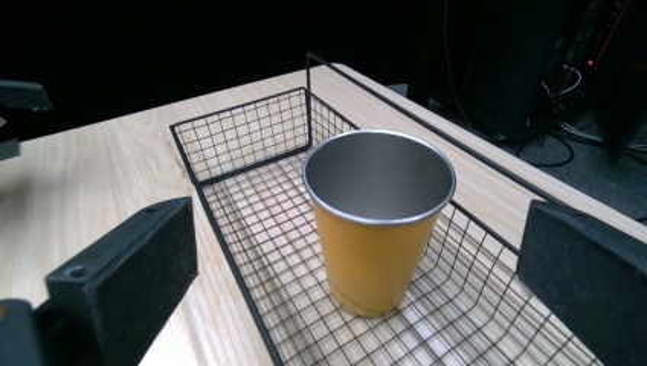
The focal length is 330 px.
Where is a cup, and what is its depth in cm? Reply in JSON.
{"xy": [377, 229], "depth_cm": 15.7}
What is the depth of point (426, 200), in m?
0.218
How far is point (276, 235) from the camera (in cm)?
30.0
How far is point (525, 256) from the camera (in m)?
0.081
